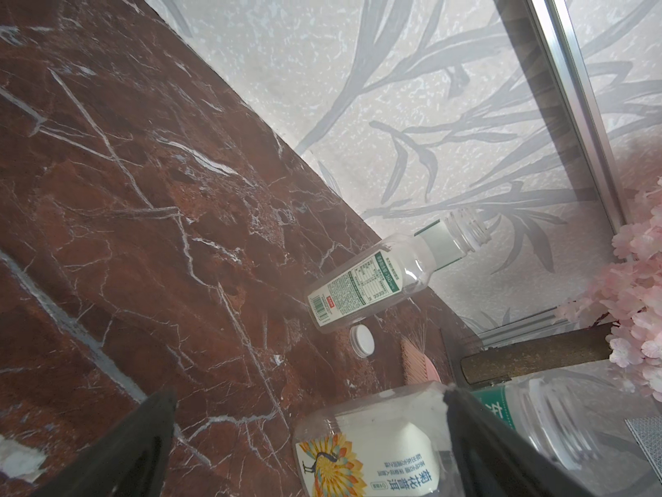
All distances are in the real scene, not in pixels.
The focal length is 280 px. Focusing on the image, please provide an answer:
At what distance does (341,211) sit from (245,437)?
401 mm

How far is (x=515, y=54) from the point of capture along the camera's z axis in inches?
17.87

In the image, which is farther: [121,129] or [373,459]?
[121,129]

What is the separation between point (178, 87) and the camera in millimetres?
340

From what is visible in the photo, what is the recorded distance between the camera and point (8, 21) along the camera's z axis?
212 millimetres

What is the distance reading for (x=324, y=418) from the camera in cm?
24.2

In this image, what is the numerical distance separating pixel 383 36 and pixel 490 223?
45.0 centimetres

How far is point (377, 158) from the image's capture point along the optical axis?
56.6 centimetres

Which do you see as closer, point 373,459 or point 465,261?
point 373,459

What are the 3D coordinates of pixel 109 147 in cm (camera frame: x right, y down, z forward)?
(-19.9, -8.5, 23.2)

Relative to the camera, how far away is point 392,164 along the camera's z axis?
57.5 centimetres

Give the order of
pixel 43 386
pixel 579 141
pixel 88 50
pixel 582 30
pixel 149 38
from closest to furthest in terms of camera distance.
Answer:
pixel 43 386 → pixel 88 50 → pixel 149 38 → pixel 582 30 → pixel 579 141

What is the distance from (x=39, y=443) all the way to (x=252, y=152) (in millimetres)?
354

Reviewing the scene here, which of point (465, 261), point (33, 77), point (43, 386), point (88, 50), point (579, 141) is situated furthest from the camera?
point (465, 261)

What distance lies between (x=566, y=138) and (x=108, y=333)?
723mm

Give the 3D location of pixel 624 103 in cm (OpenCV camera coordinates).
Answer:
(48.5, -22.6, 50.2)

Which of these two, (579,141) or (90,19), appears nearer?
(90,19)

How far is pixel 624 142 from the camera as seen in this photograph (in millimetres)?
545

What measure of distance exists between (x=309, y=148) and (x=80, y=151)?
0.39m

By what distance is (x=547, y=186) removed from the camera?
0.61 metres

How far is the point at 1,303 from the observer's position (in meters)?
0.14

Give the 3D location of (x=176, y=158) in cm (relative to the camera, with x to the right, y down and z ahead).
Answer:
(-16.7, -9.0, 28.6)

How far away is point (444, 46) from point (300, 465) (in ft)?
1.80
